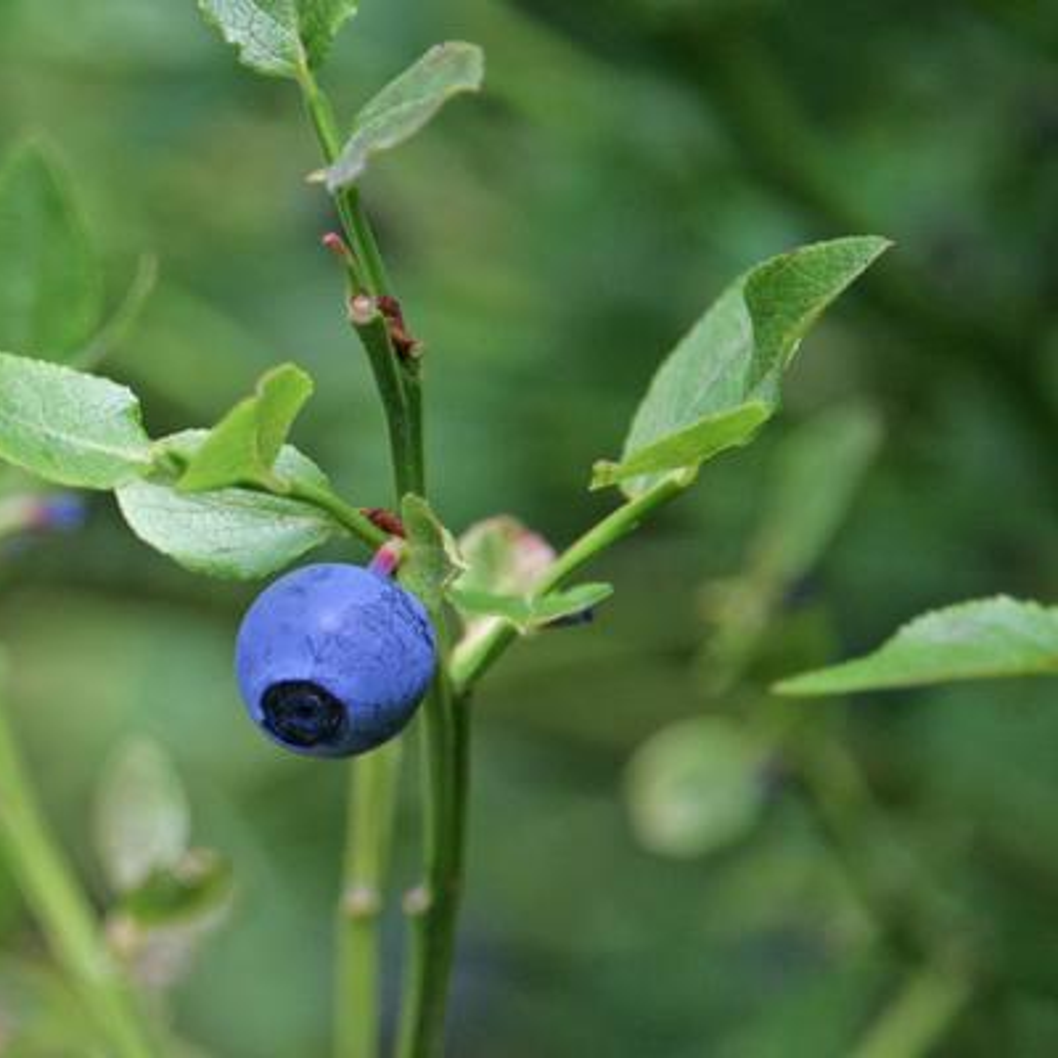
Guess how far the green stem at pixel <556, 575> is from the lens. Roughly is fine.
Along the camera's viewing axis, the green stem at pixel <556, 575> is 0.14 metres out.
